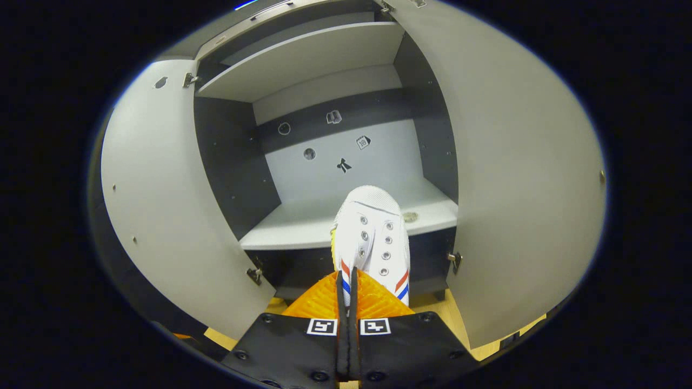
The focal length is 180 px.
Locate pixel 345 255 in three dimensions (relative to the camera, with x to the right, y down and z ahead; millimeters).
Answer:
(-1, 54, 134)

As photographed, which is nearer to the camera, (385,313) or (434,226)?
(385,313)

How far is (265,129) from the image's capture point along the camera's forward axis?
18.65 inches

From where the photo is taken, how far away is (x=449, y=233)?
0.30 meters

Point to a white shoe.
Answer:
[372, 238]

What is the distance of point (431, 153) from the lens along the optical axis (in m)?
0.36

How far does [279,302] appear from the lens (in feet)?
1.47

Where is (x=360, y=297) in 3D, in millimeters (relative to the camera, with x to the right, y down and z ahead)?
(9, 74, 95)

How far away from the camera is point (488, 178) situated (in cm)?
15.1

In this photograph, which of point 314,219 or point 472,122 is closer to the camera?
point 472,122

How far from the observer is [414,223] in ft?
0.88

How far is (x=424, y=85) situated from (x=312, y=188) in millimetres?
457

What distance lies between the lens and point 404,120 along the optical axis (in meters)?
0.43

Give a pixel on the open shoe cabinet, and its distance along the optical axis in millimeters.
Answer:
(306, 225), 354 millimeters

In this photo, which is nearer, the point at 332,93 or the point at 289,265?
the point at 332,93

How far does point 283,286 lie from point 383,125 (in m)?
0.59

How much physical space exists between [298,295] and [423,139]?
22.17 inches

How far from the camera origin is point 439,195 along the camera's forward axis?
0.34 m

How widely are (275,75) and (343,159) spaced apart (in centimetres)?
34.8
